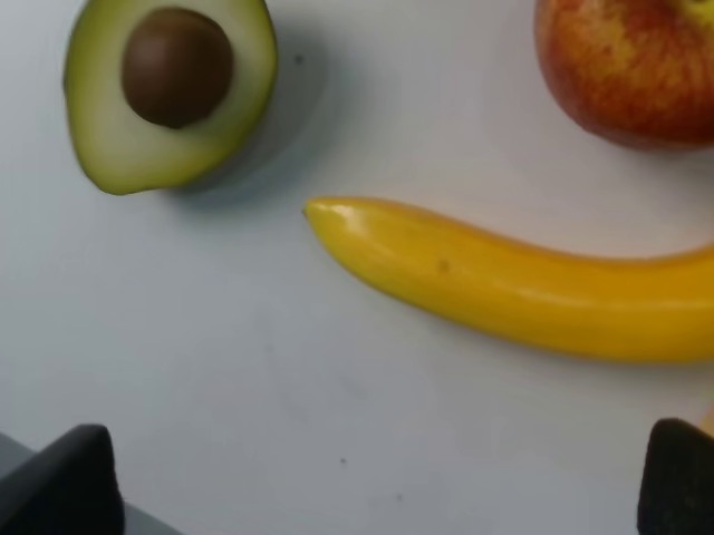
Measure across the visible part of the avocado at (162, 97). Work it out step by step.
Actual span ≈ 6.5 cm
Edge pixels: (65, 97), (269, 97)
Span in the image = 269 − 65 = 204 px
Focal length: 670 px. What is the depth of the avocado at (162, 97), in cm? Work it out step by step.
Distance from the camera = focal length × actual span / span in the image = 670 × 6.5 / 204 = 21.3 cm
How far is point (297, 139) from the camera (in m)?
0.252
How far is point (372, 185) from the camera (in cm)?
25.2
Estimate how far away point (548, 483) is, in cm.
26.3
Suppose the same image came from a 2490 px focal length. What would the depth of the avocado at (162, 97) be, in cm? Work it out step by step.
Distance from the camera = focal length × actual span / span in the image = 2490 × 6.5 / 204 = 79.3 cm
